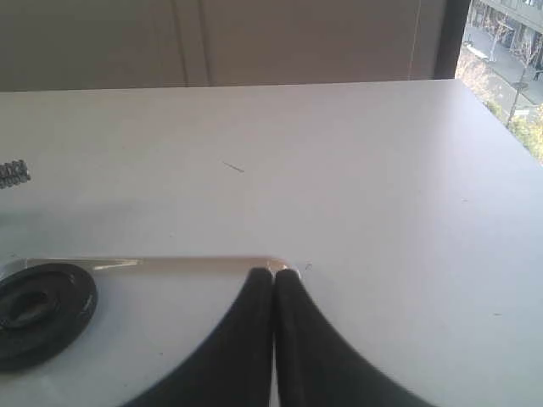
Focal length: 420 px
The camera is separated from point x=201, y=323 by 32.6 centimetres.
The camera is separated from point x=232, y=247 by 39.8 centimetres.
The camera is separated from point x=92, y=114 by 68.9 centimetres.
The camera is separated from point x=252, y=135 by 59.9 centimetres.
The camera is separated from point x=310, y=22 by 75.5 centimetres.
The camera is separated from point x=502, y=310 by 32.2 centimetres.
